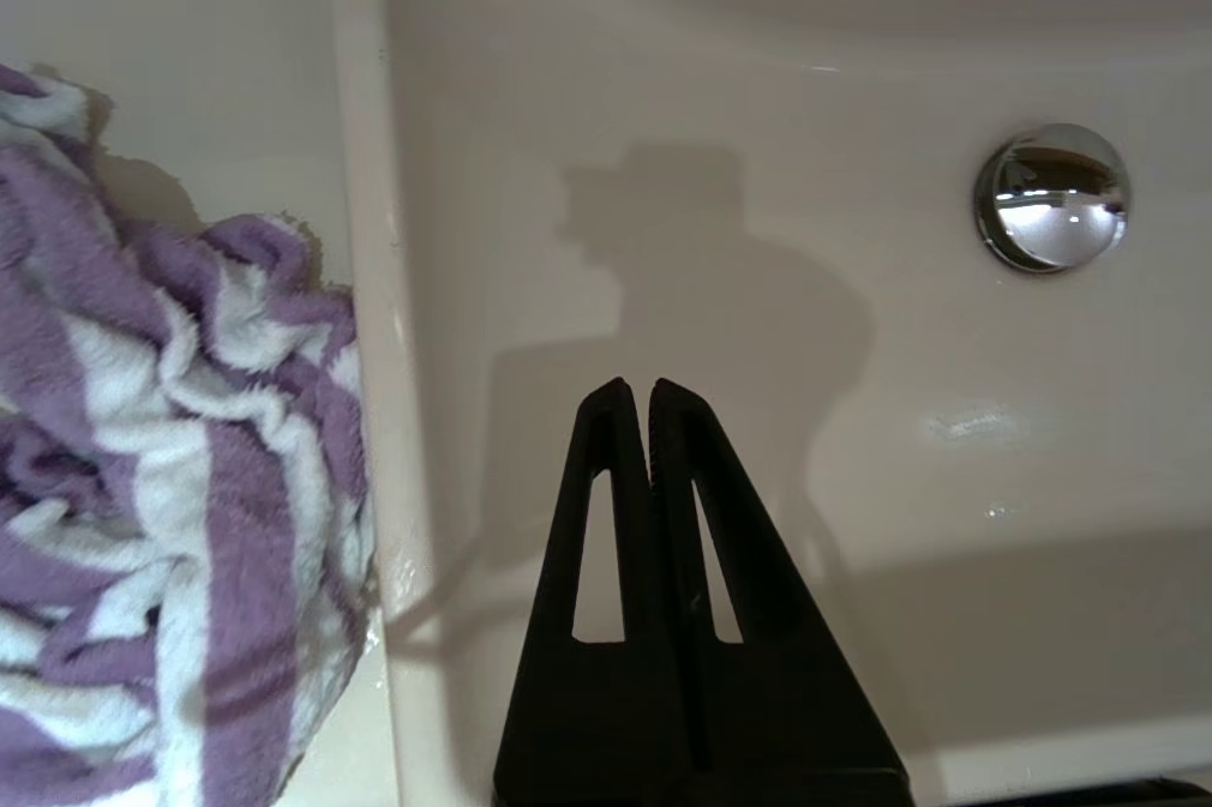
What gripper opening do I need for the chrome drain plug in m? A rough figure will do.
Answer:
0.07m
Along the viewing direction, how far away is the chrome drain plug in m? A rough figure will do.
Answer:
0.33m
